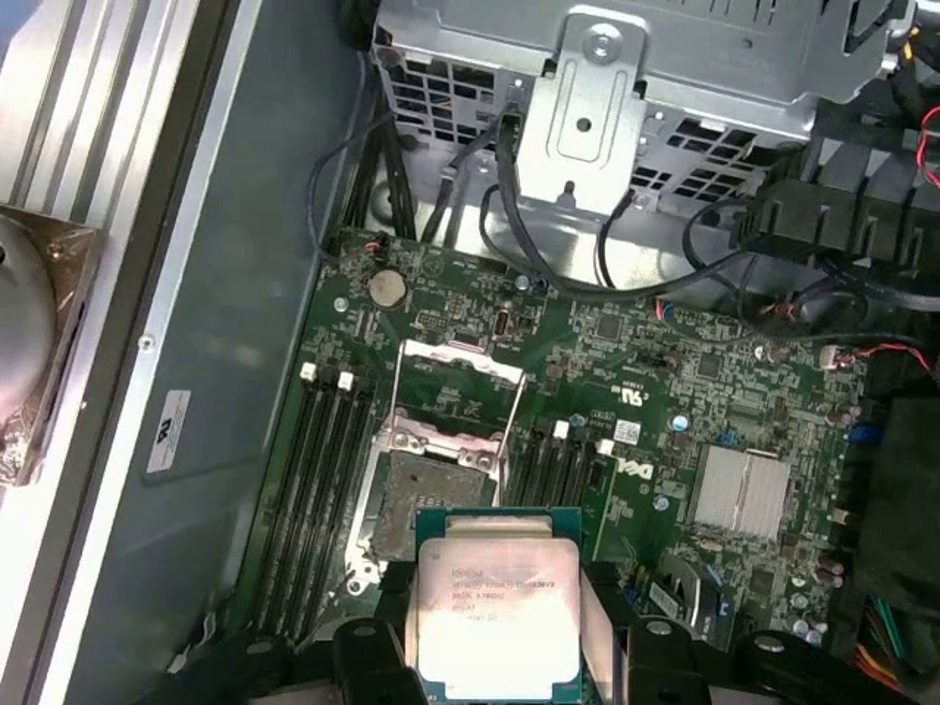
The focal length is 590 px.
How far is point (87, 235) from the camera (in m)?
0.34
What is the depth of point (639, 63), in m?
0.25
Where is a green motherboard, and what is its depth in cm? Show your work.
Location: (696, 451)
Endpoints: (278, 424), (826, 549)
Size in the image = √((826 − 278)² + (549 − 424)²) = 562 px
Actual size ≈ 30.2 cm
Distance = focal length × actual size ÷ size in the image = 590 × 30.2 ÷ 562 = 31.7 cm
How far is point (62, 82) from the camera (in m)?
0.36
